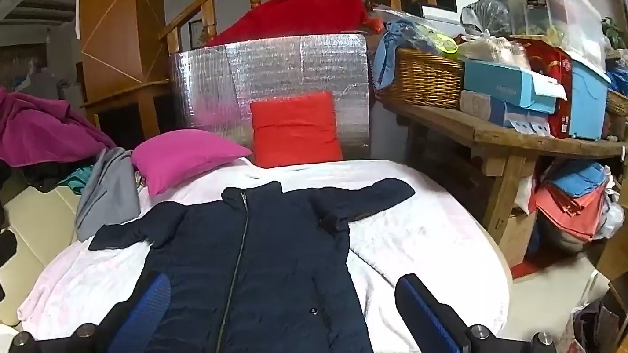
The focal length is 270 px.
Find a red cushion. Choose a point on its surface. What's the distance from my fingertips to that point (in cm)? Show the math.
Where the fingertips would meet: pixel (283, 268), depth ≈ 12.9 cm
Red cushion: pixel (294, 130), depth ≈ 121.7 cm
Ahead = object depth − fingertip depth = 121.7 − 12.9 = 108.8 cm
Right of the fingertips ≈ 6.0 cm
Down from the fingertips ≈ -32.6 cm
Distance = √(ahead² + right² + down²) = √(108.8² + 6.0² + (-32.6)²) = 113.7 cm
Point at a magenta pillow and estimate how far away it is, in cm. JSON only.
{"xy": [169, 158], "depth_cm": 89.0}
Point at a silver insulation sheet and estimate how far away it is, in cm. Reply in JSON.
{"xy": [216, 81], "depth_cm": 126.7}
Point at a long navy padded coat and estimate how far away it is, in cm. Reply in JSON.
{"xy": [265, 315], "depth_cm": 43.1}
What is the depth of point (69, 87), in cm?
365.6
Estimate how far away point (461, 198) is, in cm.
90.6
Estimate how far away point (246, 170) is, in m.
1.056
